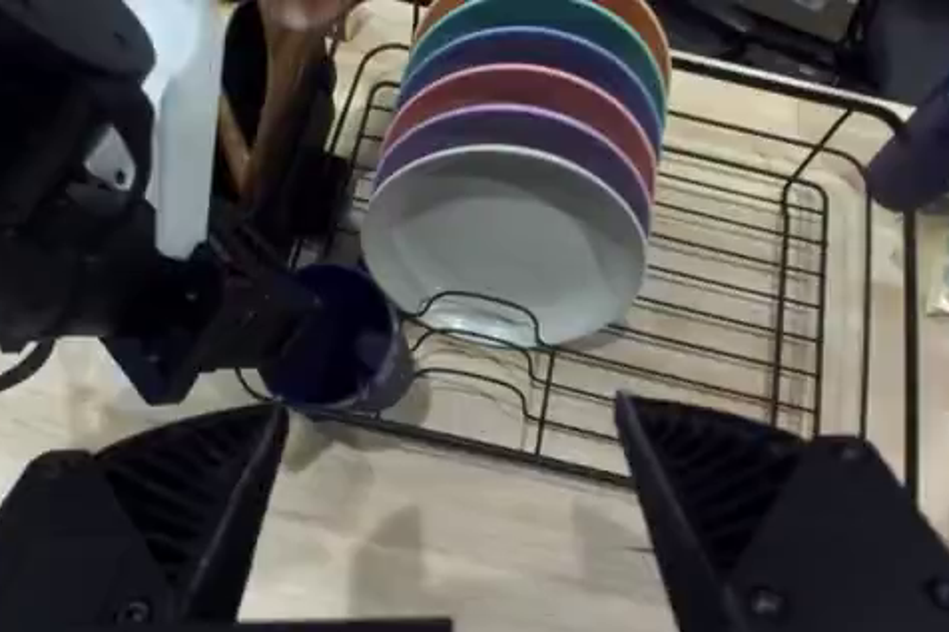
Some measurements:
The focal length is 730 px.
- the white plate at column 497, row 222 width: 17.0 centimetres
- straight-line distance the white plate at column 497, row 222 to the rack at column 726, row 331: 21.6 centimetres
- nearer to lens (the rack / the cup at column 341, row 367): The cup
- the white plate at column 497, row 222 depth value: 44.8 centimetres
